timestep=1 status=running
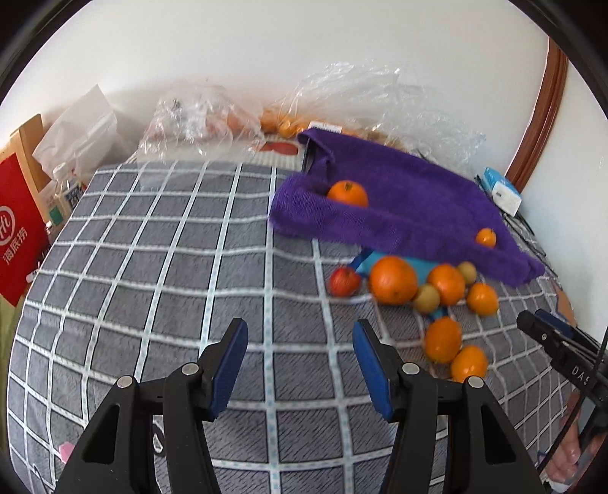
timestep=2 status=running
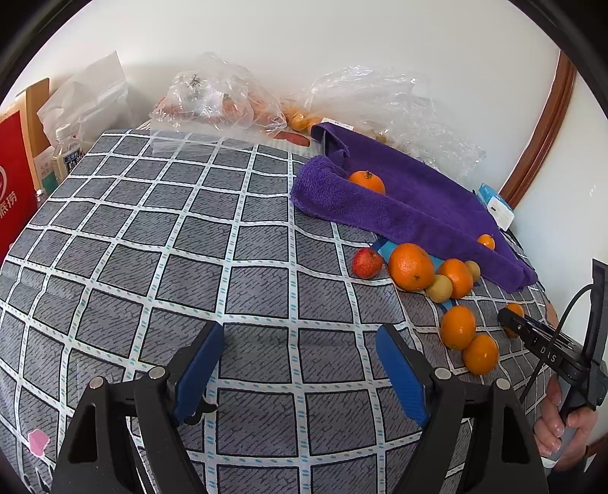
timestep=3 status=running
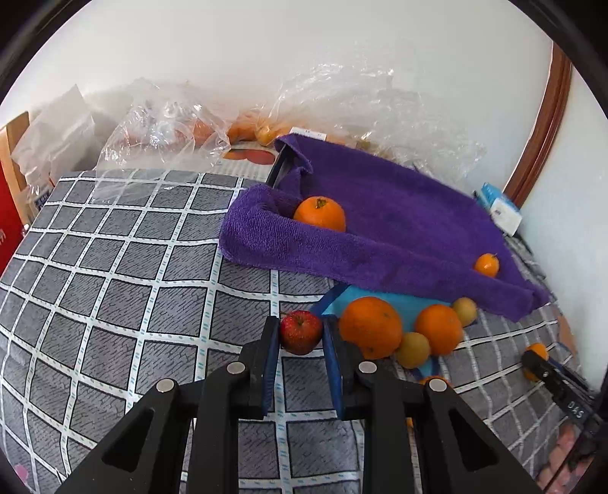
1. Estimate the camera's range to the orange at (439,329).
The camera is 5.3 inches from the orange at (439,329).
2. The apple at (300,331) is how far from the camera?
Around 4.3 inches.
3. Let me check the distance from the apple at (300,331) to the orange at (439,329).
It's about 3.9 inches.
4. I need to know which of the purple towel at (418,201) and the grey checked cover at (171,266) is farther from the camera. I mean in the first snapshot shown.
The more distant is the purple towel.
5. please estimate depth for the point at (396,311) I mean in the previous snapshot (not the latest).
6.1 inches.
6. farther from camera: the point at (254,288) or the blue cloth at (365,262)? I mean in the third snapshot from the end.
The blue cloth at (365,262), I'd say.
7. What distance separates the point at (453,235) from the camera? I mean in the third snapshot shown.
Close to 10.5 inches.
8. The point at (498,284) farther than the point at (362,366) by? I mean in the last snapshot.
It's 3.7 inches farther away.
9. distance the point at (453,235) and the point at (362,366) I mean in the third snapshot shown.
I'd say 10.9 inches.
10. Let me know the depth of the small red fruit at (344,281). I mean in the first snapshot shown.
Roughly 6.6 inches.
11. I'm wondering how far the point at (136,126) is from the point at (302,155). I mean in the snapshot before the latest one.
They're about 14.9 inches apart.
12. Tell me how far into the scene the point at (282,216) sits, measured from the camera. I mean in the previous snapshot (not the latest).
7.1 inches from the camera.
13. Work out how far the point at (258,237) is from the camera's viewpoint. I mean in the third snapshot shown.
About 6.2 inches.
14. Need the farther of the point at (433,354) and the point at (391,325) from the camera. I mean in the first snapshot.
The point at (391,325) is deeper.
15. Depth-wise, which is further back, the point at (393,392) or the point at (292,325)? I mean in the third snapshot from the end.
The point at (292,325) is the more distant one.
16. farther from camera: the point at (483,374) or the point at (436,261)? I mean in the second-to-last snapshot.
My answer is the point at (436,261).
